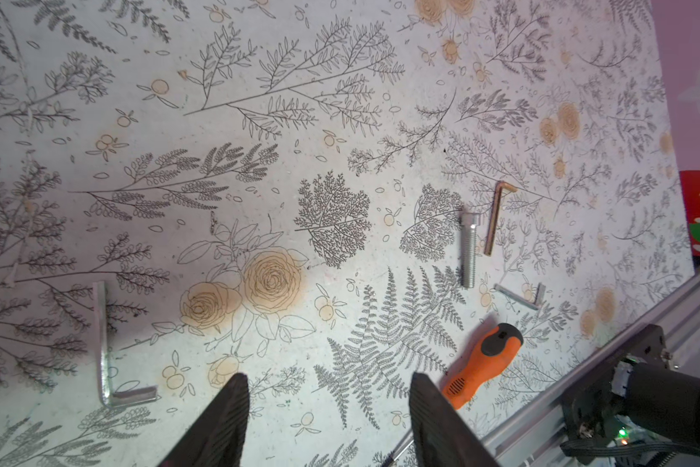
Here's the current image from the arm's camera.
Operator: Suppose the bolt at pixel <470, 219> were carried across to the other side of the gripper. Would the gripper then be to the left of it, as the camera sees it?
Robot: No.
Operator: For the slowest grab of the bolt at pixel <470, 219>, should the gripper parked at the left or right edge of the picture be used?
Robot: Left.
